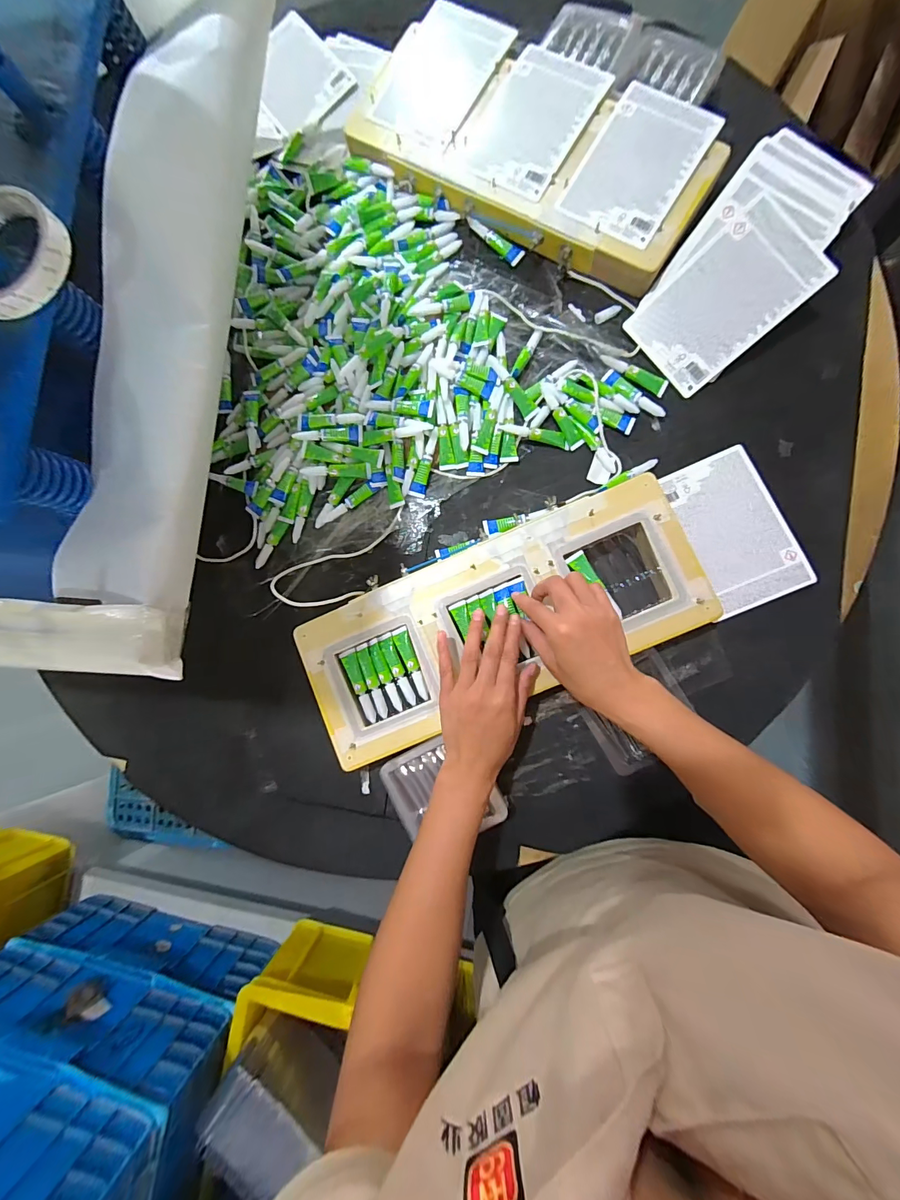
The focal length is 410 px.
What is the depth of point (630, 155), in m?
0.455
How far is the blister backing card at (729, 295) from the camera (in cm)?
44.9
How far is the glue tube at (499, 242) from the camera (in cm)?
50.6
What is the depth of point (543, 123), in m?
0.471
